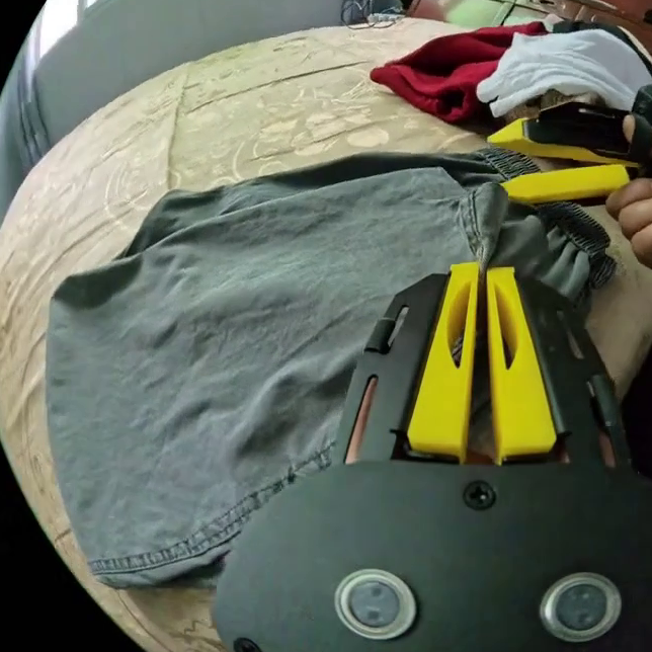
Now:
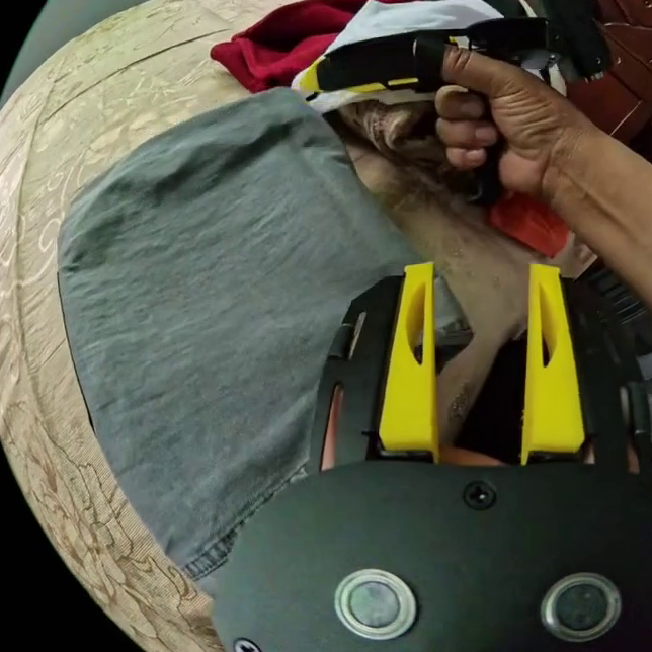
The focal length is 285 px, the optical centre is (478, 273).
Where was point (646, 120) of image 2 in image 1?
out of view
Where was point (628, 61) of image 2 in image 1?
out of view
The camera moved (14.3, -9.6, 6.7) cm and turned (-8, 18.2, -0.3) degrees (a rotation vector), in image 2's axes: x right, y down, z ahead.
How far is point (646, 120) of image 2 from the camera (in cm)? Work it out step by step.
Same point in image 1: out of view, so can't triangulate
Estimated depth ~ 70.0 cm
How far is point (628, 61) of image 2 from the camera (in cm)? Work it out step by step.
Same point in image 1: out of view, so can't triangulate
Estimated depth ~ 65.5 cm
